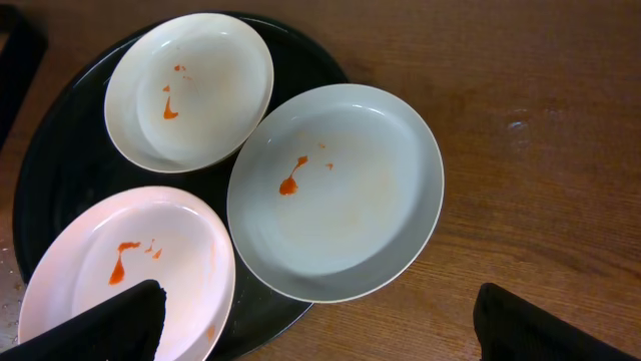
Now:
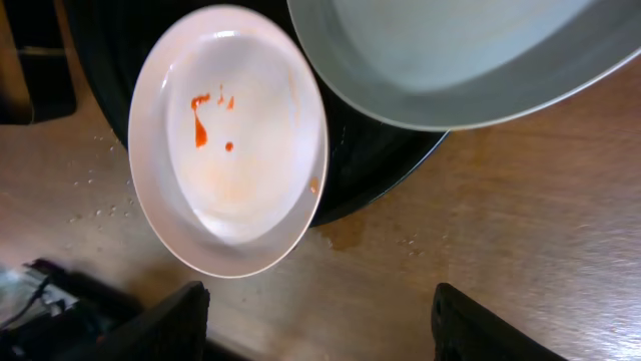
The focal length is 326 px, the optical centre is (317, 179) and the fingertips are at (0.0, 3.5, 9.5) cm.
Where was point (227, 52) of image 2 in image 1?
[168, 217]
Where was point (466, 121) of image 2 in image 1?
[325, 299]
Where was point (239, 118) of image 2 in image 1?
[161, 267]
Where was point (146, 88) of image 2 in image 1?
[79, 227]
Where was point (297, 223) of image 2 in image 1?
out of view
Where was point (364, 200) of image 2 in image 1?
[247, 349]
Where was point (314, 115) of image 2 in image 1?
[225, 277]
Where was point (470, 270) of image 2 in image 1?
out of view
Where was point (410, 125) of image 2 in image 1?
[290, 295]
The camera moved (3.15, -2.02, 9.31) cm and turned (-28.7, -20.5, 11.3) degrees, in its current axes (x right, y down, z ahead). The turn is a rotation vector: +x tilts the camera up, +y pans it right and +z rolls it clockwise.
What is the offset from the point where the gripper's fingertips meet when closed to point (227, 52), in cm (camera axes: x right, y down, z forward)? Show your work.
In image 1: (168, 217)
Lens distortion: small
Without the rotation = (168, 217) rotated by (28.7, 20.5, -11.3) degrees = (285, 68)
Shift in x = 285 − 227 = 58 px
Pixels from centre = 285 − 317 = -32 px
Depth = (focal length × move right − pixels from centre × move ahead) ÷ shift = (326 × 3.15 − (-32) × 9.31) ÷ 58 = (1026.9 − (-297.92)) ÷ 58 = 1324.82 ÷ 58 = 22.8 cm
Right of the camera = (x − centre x) × depth ÷ focal length = (227 − 317) × 22.8 ÷ 326 = -6.3 cm
Down from the camera = (y − centre y) × depth ÷ focal length = (52 − 179) × 22.8 ÷ 326 = -8.9 cm
Offset = (right, down, depth) − fingertips = (-6.3, -8.9, 22.8) − (0.0, 3.5, 9.5) = (-6.3, -12.4, 13.3) cm
Between the fingers? no
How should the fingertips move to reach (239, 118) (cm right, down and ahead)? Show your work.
In image 1: (161, 267)
Lens distortion: small
Without the rotation = (161, 267) rotated by (28.7, 20.5, -11.3) degrees = (293, 114)
Shift in x = 293 − 239 = 54 px
Pixels from centre = 293 − 317 = -24 px
Depth = (focal length × move right − pixels from centre × move ahead) ÷ shift = (326 × 3.15 − (-24) × 9.31) ÷ 54 = (1026.9 − (-223.44)) ÷ 54 = 1250.34 ÷ 54 = 23.2 cm
Right of the camera = (x − centre x) × depth ÷ focal length = (239 − 317) × 23.2 ÷ 326 = -5.6 cm
Down from the camera = (y − centre y) × depth ÷ focal length = (118 − 179) × 23.2 ÷ 326 = -4.3 cm
Offset = (right, down, depth) − fingertips = (-5.6, -4.3, 23.2) − (0.0, 3.5, 9.5) = (-5.6, -7.8, 13.7) cm
Between the fingers? no
